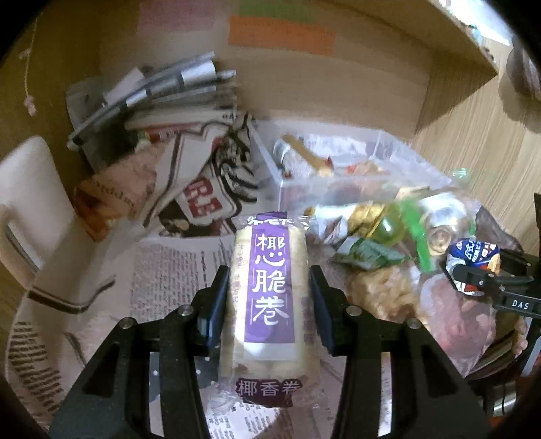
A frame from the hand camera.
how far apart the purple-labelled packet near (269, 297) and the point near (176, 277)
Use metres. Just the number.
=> 0.102
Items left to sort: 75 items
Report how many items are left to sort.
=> There are 75 items left to sort.
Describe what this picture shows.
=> A black gripper reaches over a clear package with a purple label on a printed surface, with assorted snack packets, a white box and a second gripper nearby.
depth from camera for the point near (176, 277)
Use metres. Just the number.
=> 0.156
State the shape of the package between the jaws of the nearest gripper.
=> It is long and narrow with rounded edges.
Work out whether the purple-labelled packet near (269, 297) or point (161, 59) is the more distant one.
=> point (161, 59)
